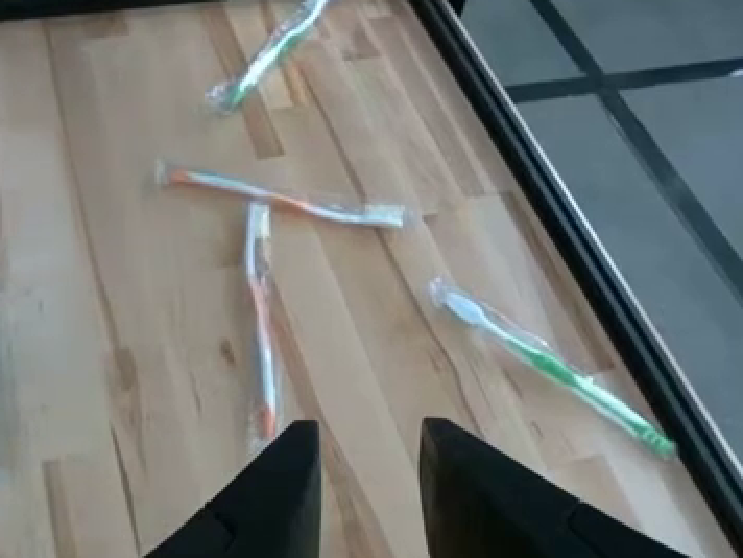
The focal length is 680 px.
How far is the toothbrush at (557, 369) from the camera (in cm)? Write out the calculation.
True size ≈ 20.0 cm
Edge pixels: (430, 283), (674, 448)
Size in pixels = √((674 - 430)² + (448 - 283)²) = 295 px
Depth = focal length × true size / size in pixels = 680 × 20.0 / 295 = 46.1 cm
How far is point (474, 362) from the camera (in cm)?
48.2
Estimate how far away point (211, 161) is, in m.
0.541
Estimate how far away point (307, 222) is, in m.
0.523
